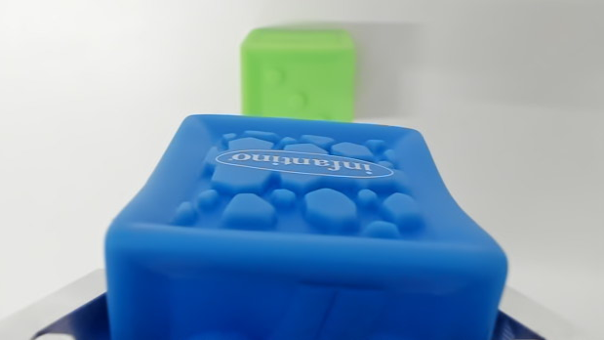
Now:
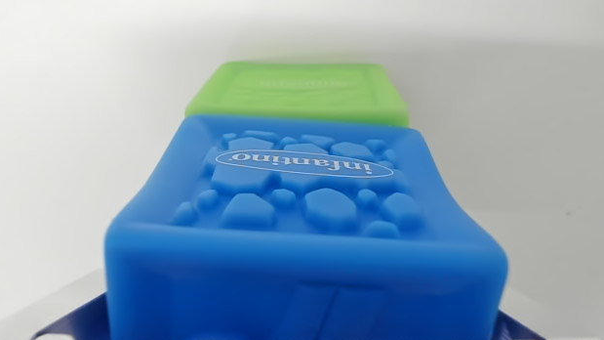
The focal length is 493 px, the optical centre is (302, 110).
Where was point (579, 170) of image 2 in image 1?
[466, 94]
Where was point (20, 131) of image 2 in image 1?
[130, 70]
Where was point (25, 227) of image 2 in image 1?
[129, 131]
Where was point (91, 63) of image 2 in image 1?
[175, 28]
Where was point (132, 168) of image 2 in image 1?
[197, 93]
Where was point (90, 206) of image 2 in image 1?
[170, 118]
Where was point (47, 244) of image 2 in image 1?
[142, 143]
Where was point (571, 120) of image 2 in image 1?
[459, 63]
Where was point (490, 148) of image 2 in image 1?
[412, 80]
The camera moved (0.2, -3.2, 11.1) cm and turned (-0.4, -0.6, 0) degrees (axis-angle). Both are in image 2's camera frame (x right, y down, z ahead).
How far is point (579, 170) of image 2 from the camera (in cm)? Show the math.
In image 1: (466, 94)
Lens distortion: small
Without the rotation = (466, 94) rotated by (0.4, 0.6, 0) degrees = (472, 90)
Disparity in x = 472 − 579 = -107 px
Pixels from centre = 472 − 302 = 170 px
Depth = (focal length × move right − pixels from centre × move ahead) ÷ disparity = (493 × 0.2 − 170 × 11.1) ÷ (-107) = (98.6 − 1887) ÷ (-107) = -1788.4 ÷ (-107) = 16.7 cm
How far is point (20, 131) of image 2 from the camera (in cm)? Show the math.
In image 1: (130, 70)
Lens distortion: small
Without the rotation = (130, 70) rotated by (0.4, 0.6, 0) degrees = (136, 67)
Disparity in x = 136 − 20 = 116 px
Pixels from centre = 136 − 302 = -166 px
Depth = (focal length × move right − pixels from centre × move ahead) ÷ disparity = (493 × 0.2 − (-166) × 11.1) ÷ 116 = (98.6 − (-1842.6)) ÷ 116 = 1941.2 ÷ 116 = 16.7 cm
